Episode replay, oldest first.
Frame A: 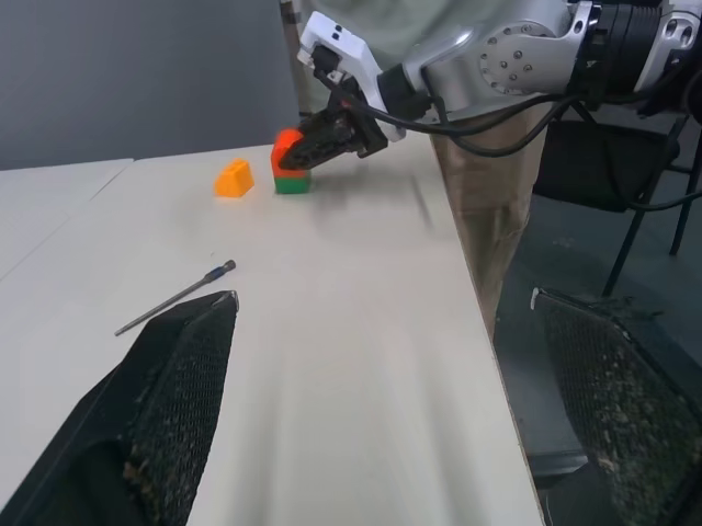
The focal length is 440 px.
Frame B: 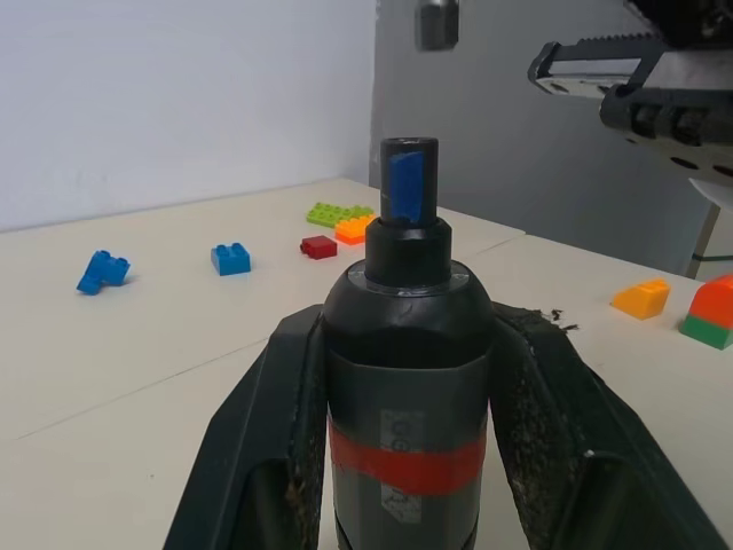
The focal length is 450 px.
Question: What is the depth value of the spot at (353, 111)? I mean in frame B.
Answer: 87.1 cm

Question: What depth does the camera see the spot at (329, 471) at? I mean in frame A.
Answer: 19.8 cm

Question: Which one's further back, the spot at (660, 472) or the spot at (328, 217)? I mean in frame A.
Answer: The spot at (328, 217)

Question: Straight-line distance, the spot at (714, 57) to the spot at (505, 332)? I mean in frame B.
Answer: 6.2 cm

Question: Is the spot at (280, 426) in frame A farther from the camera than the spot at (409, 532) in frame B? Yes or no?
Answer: Yes

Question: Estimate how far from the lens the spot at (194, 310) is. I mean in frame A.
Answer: 8.3 cm

